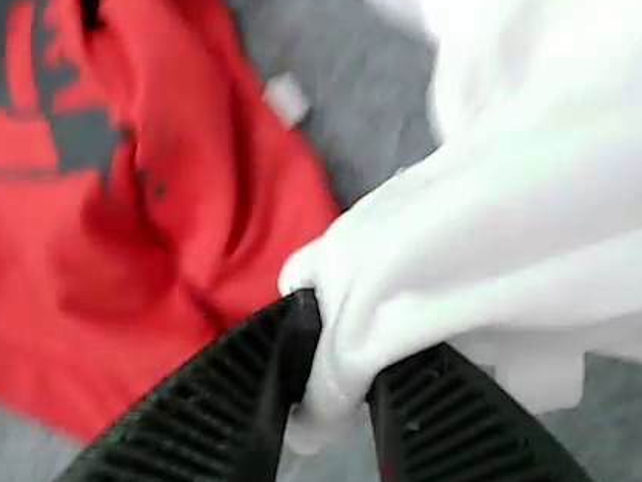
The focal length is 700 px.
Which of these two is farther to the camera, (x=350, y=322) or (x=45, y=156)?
(x=45, y=156)

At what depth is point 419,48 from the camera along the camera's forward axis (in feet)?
0.798

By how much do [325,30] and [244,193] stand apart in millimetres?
69

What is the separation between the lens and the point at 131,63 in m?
0.215

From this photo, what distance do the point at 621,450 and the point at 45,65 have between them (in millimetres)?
227

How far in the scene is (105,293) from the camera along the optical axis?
0.218m

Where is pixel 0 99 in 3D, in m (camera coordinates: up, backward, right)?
(0.044, -0.222, -0.100)

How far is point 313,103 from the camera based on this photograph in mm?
251

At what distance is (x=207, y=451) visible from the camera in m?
0.093

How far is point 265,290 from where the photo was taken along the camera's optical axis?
9.08 inches

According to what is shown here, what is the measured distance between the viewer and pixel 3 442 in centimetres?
28.1

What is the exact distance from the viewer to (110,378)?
24.7 cm

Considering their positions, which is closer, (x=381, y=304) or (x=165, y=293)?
(x=381, y=304)

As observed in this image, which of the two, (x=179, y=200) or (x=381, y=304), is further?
(x=179, y=200)

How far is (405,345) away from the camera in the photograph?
0.115m

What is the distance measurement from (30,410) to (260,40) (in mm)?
160

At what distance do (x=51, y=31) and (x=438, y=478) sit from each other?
18.9cm

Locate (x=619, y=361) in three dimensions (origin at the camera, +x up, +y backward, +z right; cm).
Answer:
(-4.1, -23.8, 10.2)

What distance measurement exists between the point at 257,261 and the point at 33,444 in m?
0.123

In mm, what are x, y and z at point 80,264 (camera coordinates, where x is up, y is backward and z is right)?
(-7, -215, -72)

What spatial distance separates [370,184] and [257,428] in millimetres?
165
